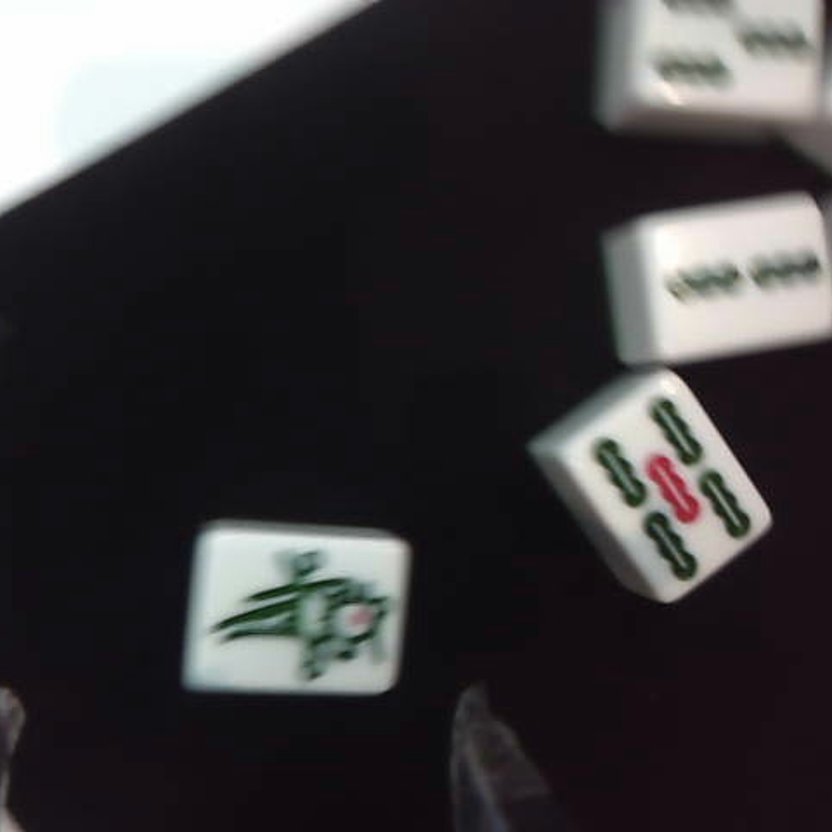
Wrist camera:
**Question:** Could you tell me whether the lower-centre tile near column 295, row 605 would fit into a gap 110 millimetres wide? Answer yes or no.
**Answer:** yes

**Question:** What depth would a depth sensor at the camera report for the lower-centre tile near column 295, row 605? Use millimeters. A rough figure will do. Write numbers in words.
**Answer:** one hundred sixty-seven millimetres

